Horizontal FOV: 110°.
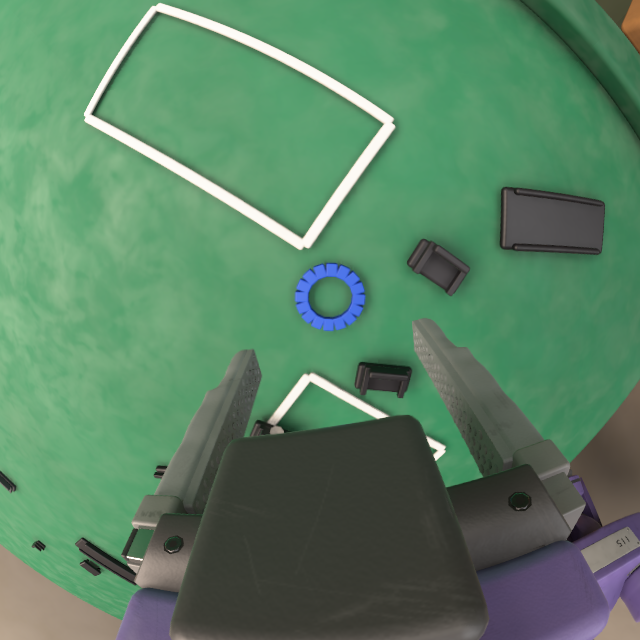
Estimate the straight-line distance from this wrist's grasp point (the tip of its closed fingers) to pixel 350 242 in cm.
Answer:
9.9

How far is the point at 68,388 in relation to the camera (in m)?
0.285

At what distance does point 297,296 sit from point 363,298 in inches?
1.91

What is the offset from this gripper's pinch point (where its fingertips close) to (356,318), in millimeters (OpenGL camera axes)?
(20, 16, -82)

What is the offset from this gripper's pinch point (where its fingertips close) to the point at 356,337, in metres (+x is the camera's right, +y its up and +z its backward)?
(0.021, 0.001, -0.093)

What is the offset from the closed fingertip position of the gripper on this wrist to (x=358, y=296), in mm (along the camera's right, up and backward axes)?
(21, 32, -75)

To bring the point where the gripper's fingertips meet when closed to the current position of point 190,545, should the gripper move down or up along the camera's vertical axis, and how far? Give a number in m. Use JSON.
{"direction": "down", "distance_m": 0.029}

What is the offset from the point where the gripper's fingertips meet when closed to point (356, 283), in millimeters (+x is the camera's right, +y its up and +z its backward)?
(19, 42, -73)

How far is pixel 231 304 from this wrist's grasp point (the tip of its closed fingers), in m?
0.117

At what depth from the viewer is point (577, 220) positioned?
0.705 feet

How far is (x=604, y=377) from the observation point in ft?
0.916

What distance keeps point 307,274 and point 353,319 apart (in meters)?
0.049

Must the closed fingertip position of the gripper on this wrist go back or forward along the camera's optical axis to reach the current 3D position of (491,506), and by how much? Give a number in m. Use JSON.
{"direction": "back", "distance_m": 0.119}

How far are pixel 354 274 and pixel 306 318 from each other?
49 mm

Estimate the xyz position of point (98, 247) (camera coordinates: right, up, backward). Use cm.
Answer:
(-18.7, 6.1, -23.4)

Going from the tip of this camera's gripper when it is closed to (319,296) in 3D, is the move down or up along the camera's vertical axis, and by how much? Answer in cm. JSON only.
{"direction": "up", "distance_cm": 3.3}

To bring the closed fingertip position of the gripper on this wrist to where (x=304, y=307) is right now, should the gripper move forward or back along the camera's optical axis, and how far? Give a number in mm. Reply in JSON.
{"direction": "forward", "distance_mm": 78}

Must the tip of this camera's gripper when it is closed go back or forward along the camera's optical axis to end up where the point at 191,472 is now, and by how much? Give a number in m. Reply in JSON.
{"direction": "back", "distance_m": 0.082}

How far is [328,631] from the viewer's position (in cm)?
2.0

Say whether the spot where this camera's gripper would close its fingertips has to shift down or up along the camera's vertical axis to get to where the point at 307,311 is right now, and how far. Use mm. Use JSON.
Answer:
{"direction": "up", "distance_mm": 21}
